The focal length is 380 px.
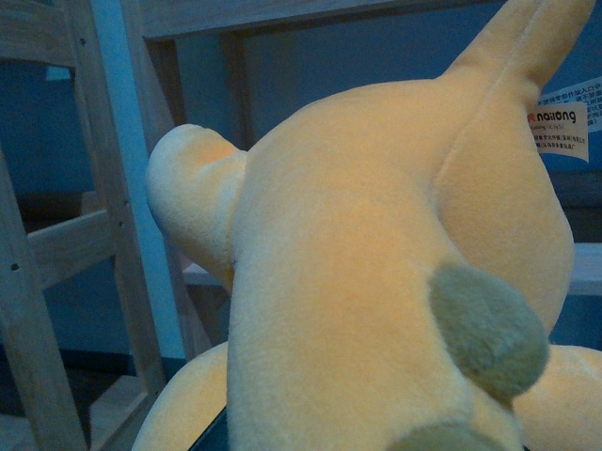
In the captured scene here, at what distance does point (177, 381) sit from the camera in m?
0.11

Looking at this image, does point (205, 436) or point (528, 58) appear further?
point (528, 58)

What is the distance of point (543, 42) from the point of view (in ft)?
0.41

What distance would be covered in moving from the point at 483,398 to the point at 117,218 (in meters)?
0.63

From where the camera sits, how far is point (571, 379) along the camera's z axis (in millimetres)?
108

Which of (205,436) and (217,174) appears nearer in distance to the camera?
(205,436)

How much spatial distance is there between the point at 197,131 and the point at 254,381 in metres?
0.10

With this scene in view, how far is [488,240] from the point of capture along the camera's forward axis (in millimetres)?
111

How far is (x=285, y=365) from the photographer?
0.07m

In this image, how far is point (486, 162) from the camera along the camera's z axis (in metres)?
0.11

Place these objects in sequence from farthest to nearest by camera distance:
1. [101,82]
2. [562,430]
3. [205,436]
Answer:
[101,82] → [562,430] → [205,436]

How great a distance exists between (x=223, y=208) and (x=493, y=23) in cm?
11.5

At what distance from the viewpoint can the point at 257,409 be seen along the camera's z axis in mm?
62

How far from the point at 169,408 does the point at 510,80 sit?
0.496 ft

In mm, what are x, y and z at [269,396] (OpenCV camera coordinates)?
(-5, 28, 63)

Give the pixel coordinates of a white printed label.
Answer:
(564, 117)

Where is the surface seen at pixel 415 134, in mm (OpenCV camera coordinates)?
(31, -26, 103)

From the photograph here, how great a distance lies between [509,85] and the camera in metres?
0.13

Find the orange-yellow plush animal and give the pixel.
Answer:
[376,281]
